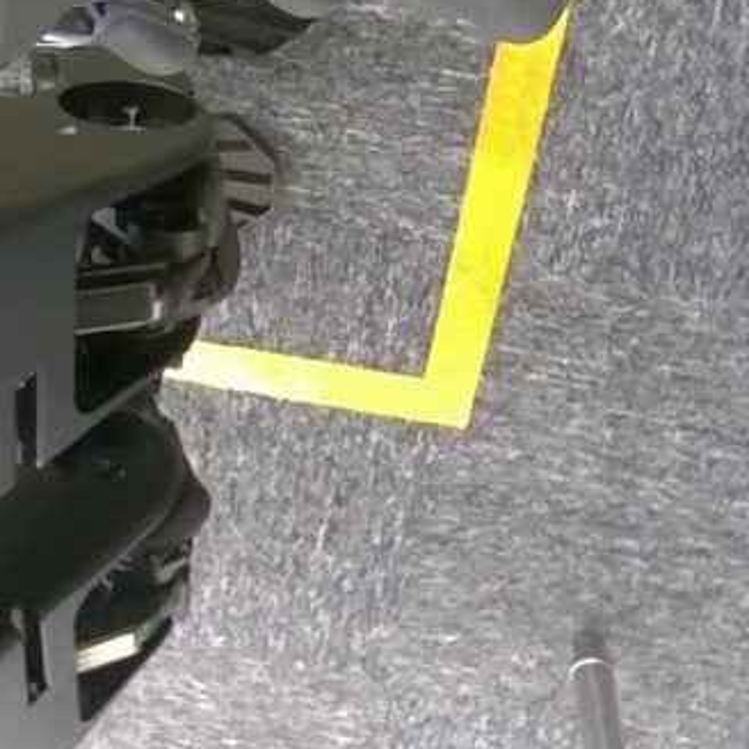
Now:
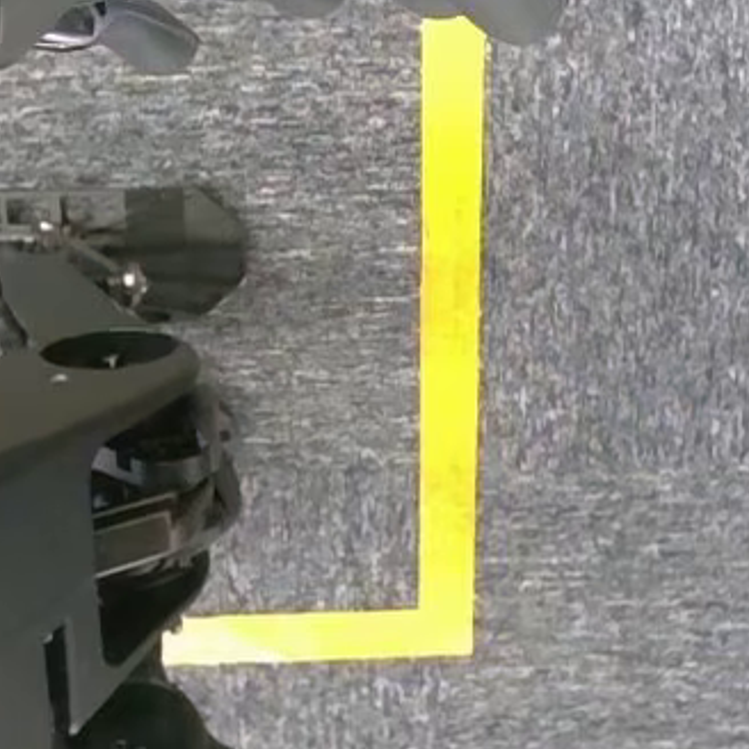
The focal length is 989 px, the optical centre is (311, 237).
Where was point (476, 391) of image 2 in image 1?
[525, 184]
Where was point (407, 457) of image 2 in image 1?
[442, 235]
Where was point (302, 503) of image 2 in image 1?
[331, 258]
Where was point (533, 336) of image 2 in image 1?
[596, 140]
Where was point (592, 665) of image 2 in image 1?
[578, 461]
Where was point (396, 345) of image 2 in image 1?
[454, 122]
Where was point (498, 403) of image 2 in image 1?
[545, 200]
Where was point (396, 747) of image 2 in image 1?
[377, 494]
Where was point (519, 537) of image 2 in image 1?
[536, 332]
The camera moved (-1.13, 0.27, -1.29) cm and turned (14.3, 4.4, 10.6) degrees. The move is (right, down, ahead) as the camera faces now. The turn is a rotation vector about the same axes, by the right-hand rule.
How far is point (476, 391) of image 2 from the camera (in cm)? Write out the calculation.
Same point in image 1: (525, 184)
Lens distortion: small
With the camera's turn undone = (525, 184) rotated by (-14.3, -4.4, -10.6) degrees = (459, 399)
Parallax in x = 459 - 476 = -17 px
Pixels from centre = 459 - 311 = 148 px
Depth = (focal length · move right - pixels from centre · move ahead) / parallax = (989 · (-1.13) - 148 · (-1.29)) / (-17) = (-1117.57 - (-190.92)) / (-17) = -926.65 / (-17) = 54.5 cm
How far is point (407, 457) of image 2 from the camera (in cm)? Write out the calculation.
Same point in image 1: (442, 235)
Lens distortion: small
With the camera's turn undone = (442, 235) rotated by (-14.3, -4.4, -10.6) degrees = (389, 467)
Parallax in x = 389 - 407 = -18 px
Pixels from centre = 389 - 311 = 78 px
Depth = (focal length · move right - pixels from centre · move ahead) / parallax = (989 · (-1.13) - 78 · (-1.29)) / (-18) = (-1117.57 - (-100.62)) / (-18) = -1016.95 / (-18) = 56.5 cm
